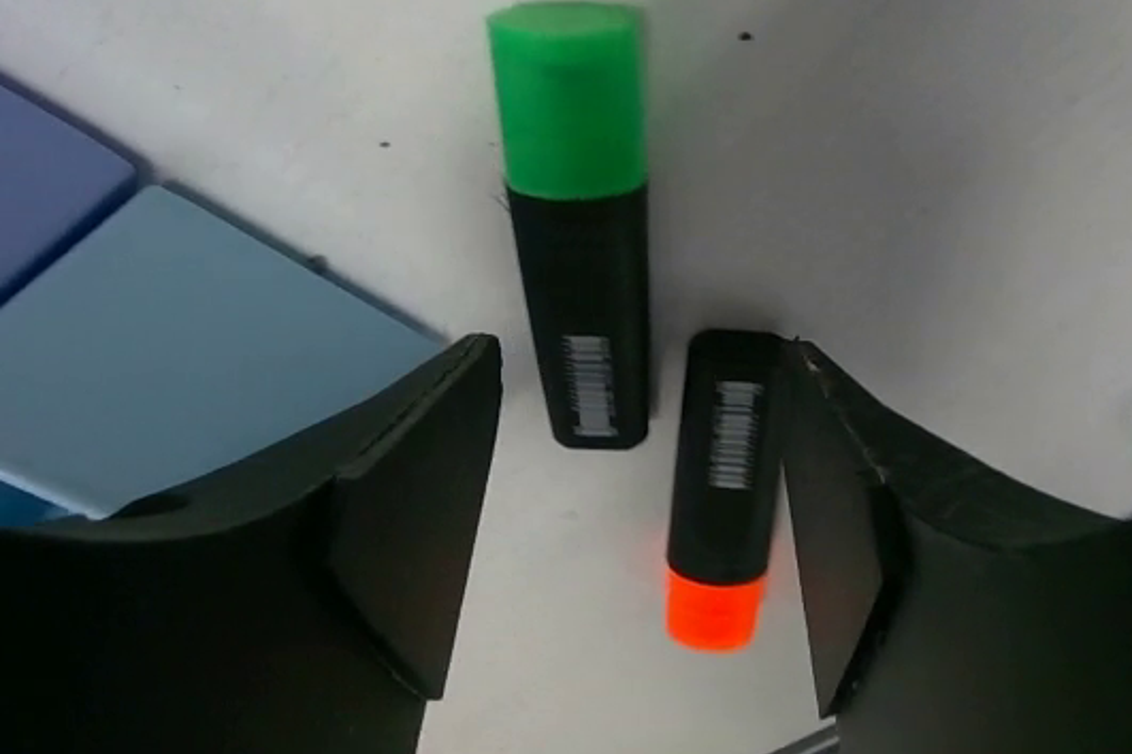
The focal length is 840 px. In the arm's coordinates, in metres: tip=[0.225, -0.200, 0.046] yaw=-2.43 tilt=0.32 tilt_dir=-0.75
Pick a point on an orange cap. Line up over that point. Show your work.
Orange cap: at (713, 616)
Spot straight below the gripper: (645, 275)
Gap right in the picture ≈ 0.016 m
Gap up in the picture ≈ -0.109 m
Picture right, in the arm's axes = (cos(yaw), sin(yaw)) = (cos(-2.43), sin(-2.43)) = (-0.757, -0.653)
Picture up, in the arm's axes = (-sin(yaw), cos(yaw)) = (0.653, -0.757)
Move = gap right · picture right + gap up · picture up = 0.016 · (-0.757, -0.653) + (-0.109) · (0.653, -0.757) = (-0.083, 0.072) m
Goal = tip + move = (0.225, -0.200) + (-0.083, 0.072) = (0.142, -0.128) m
Distance to move = √((-0.083)² + 0.072²) = 0.110 m
Lined up to begin with (within 0.02 m)? 0.110 ≥ 0.02, so no
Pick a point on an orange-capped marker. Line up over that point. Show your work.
Orange-capped marker: at (728, 435)
Spot straight below the gripper: (645, 275)
Gap right in the picture ≈ 0.018 m
Gap up in the picture ≈ -0.043 m
Picture right, in the arm's axes = (cos(yaw), sin(yaw)) = (cos(-2.43), sin(-2.43)) = (-0.757, -0.653)
Picture up, in the arm's axes = (-sin(yaw), cos(yaw)) = (0.653, -0.757)
Move = gap right · picture right + gap up · picture up = 0.018 · (-0.757, -0.653) + (-0.043) · (0.653, -0.757) = (-0.042, 0.021) m
Goal = tip + move = (0.225, -0.200) + (-0.042, 0.021) = (0.183, -0.179) m
Distance to move = √((-0.042)² + 0.021²) = 0.047 m
Lined up to begin with (within 0.02 m)? 0.047 ≥ 0.02, so no
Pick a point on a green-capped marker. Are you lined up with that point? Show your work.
Green-capped marker: at (566, 56)
Spot straight below the gripper: (645, 275)
Gap right in the picture ≈ -0.013 m
Gap up in the picture ≈ 0.048 m
Picture right, in the arm's axes = (cos(yaw), sin(yaw)) = (cos(-2.43), sin(-2.43)) = (-0.757, -0.653)
Picture up, in the arm's axes = (-sin(yaw), cos(yaw)) = (0.653, -0.757)
Move = gap right · picture right + gap up · picture up = -0.013 · (-0.757, -0.653) + 0.048 · (0.653, -0.757) = (0.041, -0.028) m
Goal = tip + move = (0.225, -0.200) + (0.041, -0.028) = (0.266, -0.228) m
Distance to move = √(0.041² + (-0.028)²) = 0.050 m
Lined up (within 0.02 m)? 0.050 ≥ 0.02, so no
